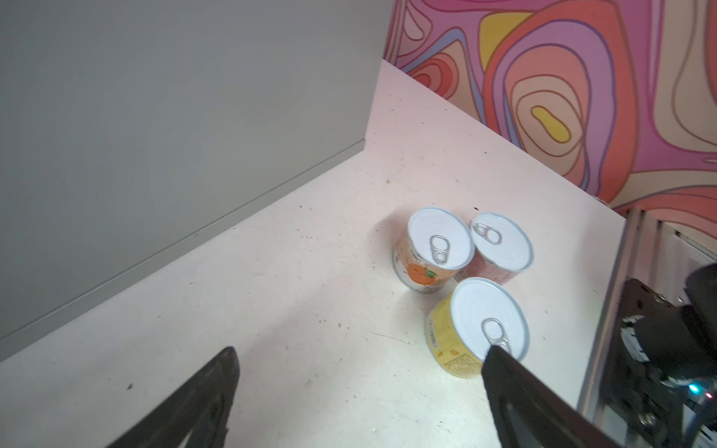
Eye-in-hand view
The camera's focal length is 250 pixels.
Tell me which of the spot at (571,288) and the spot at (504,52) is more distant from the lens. the spot at (504,52)
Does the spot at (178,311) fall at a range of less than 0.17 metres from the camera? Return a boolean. false
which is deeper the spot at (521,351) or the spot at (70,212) the spot at (521,351)
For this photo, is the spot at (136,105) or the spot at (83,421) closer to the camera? the spot at (136,105)
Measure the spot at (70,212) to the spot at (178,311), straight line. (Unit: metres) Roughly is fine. 0.11 metres
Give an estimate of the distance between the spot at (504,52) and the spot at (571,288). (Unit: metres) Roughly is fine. 0.45 metres
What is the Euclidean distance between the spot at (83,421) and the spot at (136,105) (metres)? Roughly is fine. 0.22 metres
